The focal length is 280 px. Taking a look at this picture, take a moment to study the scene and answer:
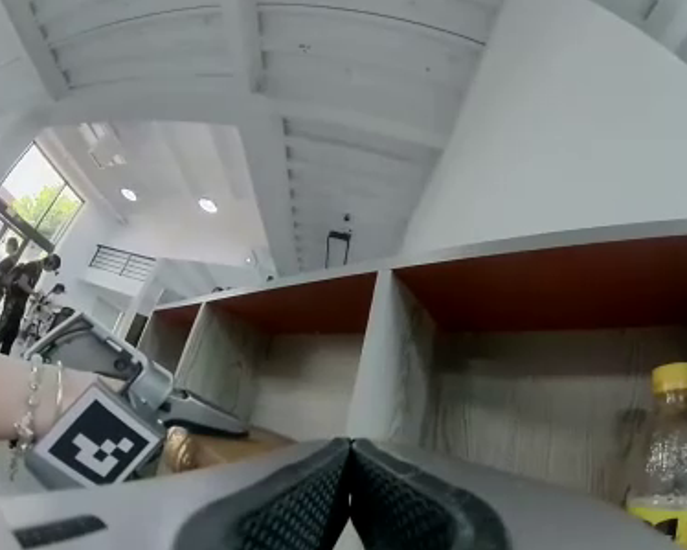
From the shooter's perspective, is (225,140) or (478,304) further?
(225,140)

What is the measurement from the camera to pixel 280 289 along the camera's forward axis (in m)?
0.294

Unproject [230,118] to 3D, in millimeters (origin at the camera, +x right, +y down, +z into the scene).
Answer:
(-750, -1048, 1685)

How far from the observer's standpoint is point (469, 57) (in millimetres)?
1214

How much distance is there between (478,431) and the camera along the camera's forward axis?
20.6cm

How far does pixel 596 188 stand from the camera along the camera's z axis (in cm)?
33.7

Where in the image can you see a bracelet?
(26, 420)

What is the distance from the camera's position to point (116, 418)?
122 mm

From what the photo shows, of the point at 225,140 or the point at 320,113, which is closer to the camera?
the point at 320,113

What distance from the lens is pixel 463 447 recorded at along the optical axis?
20.5 cm

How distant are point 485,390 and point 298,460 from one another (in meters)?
0.208

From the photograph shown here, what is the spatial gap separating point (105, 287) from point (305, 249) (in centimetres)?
609.6

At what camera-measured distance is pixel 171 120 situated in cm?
167.1

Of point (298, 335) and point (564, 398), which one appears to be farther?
point (298, 335)

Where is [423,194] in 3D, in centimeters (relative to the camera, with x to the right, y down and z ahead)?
(59.4, -61.7, 201.6)

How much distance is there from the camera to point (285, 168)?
2169 millimetres

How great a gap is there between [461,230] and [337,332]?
2.533 feet

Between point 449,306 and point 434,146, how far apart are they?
1.624 metres
